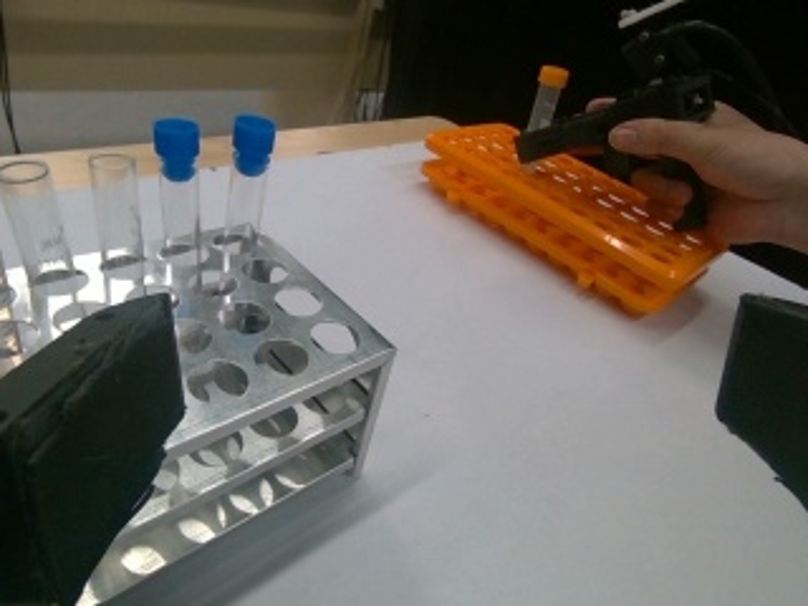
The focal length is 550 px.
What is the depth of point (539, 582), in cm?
22.3
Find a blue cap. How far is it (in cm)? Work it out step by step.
Pixel: (172, 130)
Edges: (176, 119), (176, 180)
Size in the image = 180 - 119 = 61 px
True size ≈ 2.1 cm
Depth = focal length * true size / size in the image = 550 * 2.1 / 61 = 18.9 cm
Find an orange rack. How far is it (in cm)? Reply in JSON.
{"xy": [579, 218], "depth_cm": 41.3}
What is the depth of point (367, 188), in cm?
48.1
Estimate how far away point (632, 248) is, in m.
0.388
